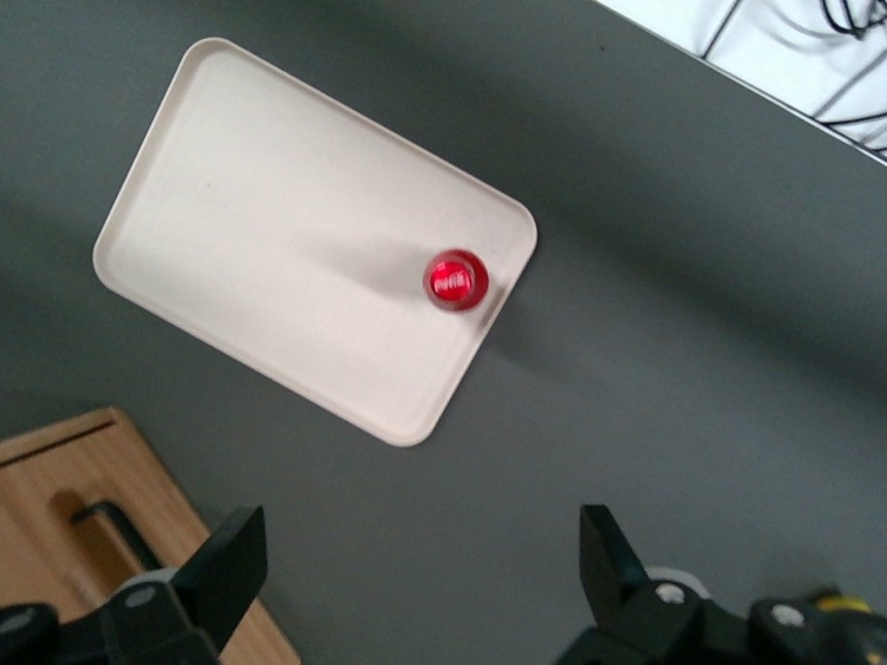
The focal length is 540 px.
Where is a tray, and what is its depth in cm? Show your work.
Location: (275, 225)
Edges: (140, 149), (482, 338)
Span in the image = √((482 - 140)² + (338 - 149)²) = 391 px
Real span ≈ 38.4 cm
Distance from the camera = focal length × real span / span in the image = 540 × 38.4 / 391 = 53.0 cm
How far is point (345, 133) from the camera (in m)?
0.513
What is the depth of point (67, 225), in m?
0.529
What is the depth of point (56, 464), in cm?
44.3
